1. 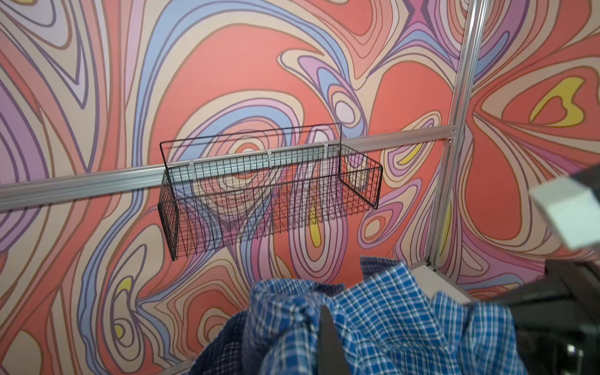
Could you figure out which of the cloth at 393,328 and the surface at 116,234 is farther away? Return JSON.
{"estimate": "surface at 116,234"}
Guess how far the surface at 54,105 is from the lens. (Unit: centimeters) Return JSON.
{"estimate_cm": 40}
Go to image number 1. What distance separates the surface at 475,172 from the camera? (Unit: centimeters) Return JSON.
{"estimate_cm": 70}
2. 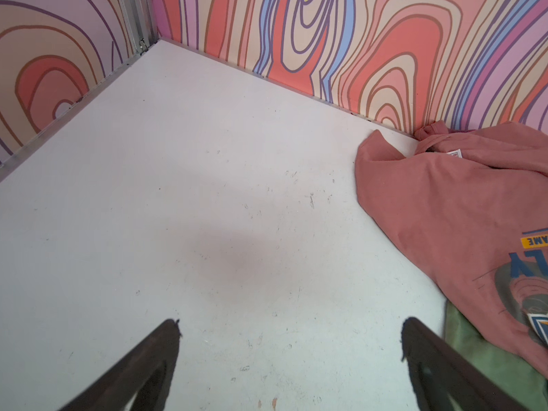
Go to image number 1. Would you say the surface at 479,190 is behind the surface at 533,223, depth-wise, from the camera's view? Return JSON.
{"estimate": true}
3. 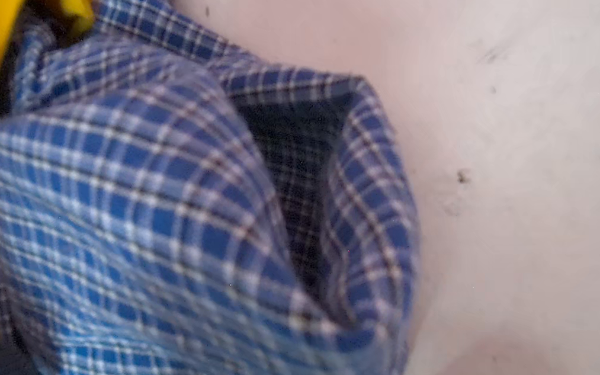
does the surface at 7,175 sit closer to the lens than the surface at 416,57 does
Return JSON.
{"estimate": true}
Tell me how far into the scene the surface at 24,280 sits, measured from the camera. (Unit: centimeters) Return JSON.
{"estimate_cm": 9}
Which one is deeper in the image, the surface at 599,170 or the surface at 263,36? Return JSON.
{"estimate": "surface at 263,36"}
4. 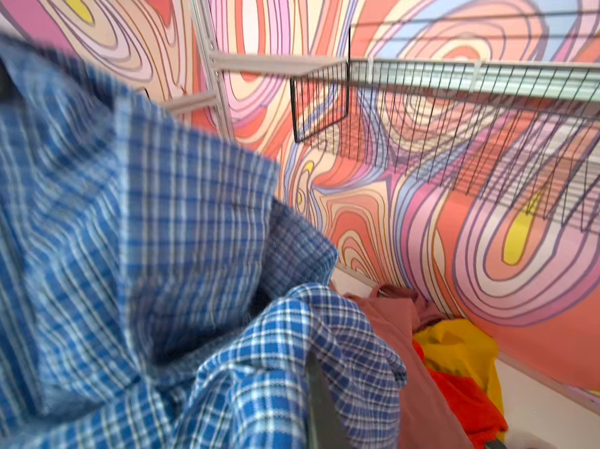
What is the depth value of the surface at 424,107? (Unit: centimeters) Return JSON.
{"estimate_cm": 43}
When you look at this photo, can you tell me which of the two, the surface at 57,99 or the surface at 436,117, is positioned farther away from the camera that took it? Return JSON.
{"estimate": "surface at 436,117"}
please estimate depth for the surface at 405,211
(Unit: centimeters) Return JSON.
{"estimate_cm": 54}
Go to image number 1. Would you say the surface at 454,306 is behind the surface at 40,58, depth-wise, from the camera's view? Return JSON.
{"estimate": false}
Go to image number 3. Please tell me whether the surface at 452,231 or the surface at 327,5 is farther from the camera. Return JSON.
{"estimate": "surface at 327,5"}
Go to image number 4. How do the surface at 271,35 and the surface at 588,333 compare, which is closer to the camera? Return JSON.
{"estimate": "surface at 588,333"}
